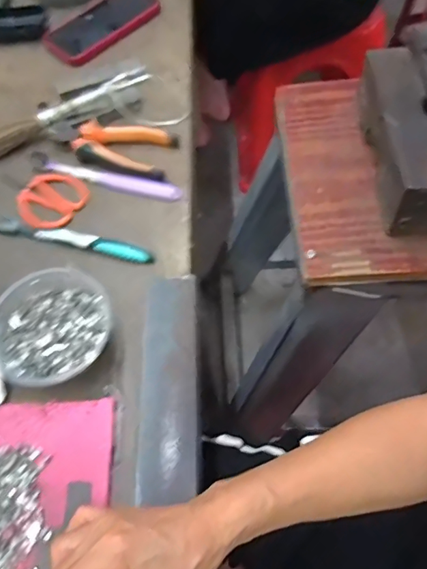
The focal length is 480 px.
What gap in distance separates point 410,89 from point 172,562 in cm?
51.5

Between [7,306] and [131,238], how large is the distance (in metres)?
0.145

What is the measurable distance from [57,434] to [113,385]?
0.202ft

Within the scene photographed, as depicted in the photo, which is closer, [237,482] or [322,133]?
[237,482]

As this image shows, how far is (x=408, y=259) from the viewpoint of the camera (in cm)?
51.3

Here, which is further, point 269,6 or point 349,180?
point 269,6

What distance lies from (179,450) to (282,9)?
1005 millimetres

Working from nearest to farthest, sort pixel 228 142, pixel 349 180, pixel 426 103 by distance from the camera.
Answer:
pixel 426 103 < pixel 349 180 < pixel 228 142

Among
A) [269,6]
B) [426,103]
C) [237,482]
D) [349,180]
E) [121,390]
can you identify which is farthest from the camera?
[269,6]

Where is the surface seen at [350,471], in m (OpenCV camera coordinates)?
(0.101, 0.138, 0.359)

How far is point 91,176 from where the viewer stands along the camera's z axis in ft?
1.788

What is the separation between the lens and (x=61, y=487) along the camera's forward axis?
38.4 cm

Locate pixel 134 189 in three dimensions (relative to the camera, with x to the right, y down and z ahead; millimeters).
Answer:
(-88, -106, 535)

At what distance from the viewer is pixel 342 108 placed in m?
0.628

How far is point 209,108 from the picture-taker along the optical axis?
1.282 metres

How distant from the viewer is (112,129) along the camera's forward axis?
0.552 meters

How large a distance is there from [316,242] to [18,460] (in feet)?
1.181

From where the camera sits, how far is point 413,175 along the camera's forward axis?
463 mm

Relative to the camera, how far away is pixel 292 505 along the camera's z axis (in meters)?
0.343

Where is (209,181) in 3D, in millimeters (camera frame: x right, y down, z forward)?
(-13, -291, 1360)

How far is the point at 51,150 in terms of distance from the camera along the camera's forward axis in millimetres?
558

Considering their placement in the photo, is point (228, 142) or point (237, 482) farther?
point (228, 142)

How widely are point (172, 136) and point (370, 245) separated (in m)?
0.255
